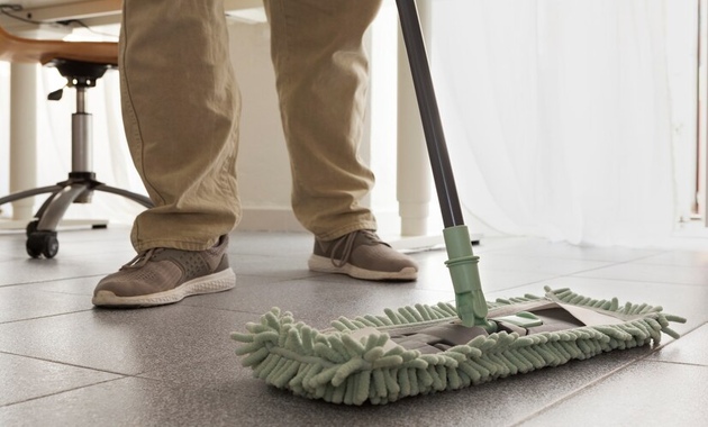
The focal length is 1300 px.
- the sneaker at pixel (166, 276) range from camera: 189.2 cm
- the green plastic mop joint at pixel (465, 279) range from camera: 139.9 cm
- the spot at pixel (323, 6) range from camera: 217.9 cm
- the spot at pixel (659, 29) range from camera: 280.7 cm
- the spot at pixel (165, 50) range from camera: 189.1 cm
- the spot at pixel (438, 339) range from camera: 138.6 cm
